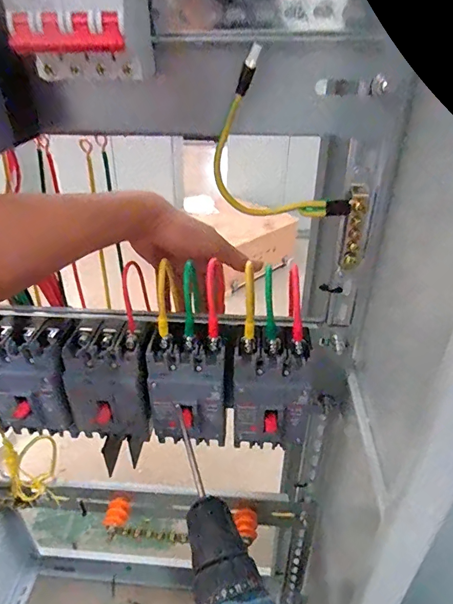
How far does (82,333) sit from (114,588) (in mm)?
966

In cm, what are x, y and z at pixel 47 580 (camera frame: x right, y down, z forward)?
(-45.8, 71.4, 104.0)

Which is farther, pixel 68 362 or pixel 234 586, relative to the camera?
pixel 68 362

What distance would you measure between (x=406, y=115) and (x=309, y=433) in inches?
14.15

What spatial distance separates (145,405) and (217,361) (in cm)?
9.0

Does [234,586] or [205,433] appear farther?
[205,433]

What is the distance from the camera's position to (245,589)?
26.3 cm

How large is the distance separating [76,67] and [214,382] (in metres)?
0.28

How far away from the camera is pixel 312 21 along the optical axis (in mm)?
285

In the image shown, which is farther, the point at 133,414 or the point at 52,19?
the point at 133,414

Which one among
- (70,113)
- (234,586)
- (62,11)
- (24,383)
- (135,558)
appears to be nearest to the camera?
(62,11)

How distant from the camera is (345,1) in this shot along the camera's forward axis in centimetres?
27.6

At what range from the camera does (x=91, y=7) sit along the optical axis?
0.756 ft

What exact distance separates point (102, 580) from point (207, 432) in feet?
3.02

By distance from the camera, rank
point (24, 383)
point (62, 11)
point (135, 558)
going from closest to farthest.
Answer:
point (62, 11)
point (24, 383)
point (135, 558)

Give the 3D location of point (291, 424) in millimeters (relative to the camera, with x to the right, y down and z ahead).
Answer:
(65, 124, 409)

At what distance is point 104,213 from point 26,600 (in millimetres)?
1133

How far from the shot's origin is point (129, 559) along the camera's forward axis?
1084 millimetres

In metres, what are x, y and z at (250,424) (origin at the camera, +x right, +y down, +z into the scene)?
(0.024, 0.123, 0.407)

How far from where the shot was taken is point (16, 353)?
402 mm

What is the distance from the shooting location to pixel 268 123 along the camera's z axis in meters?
0.37

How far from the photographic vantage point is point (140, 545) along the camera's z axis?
1109 mm

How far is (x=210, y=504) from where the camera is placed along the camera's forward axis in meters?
0.31
